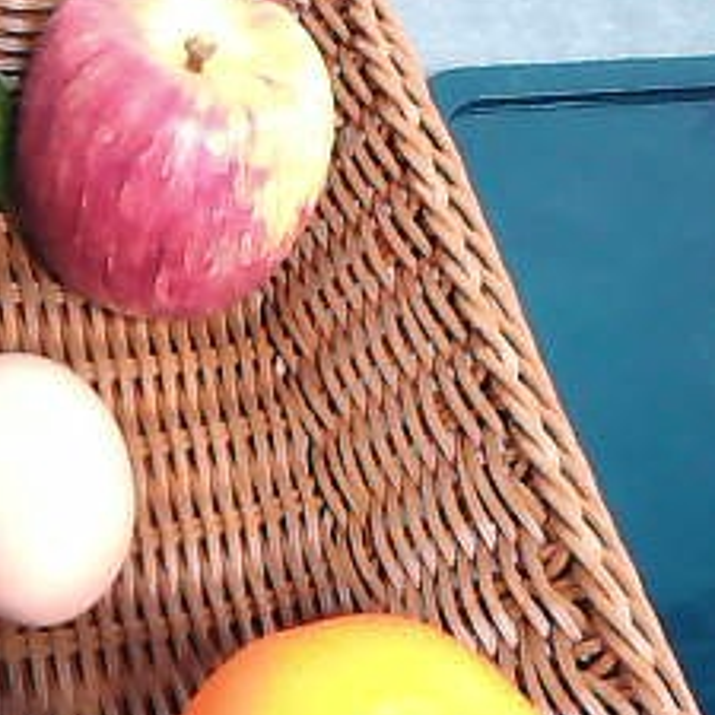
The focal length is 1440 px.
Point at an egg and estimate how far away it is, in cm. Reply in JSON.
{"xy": [27, 478], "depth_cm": 28.4}
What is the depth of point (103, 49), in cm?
30.3
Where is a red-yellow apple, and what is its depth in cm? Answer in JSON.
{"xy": [173, 135], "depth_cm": 29.8}
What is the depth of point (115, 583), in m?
0.321
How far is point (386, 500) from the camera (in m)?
0.328
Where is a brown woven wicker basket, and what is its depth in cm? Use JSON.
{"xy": [351, 443], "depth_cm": 33.9}
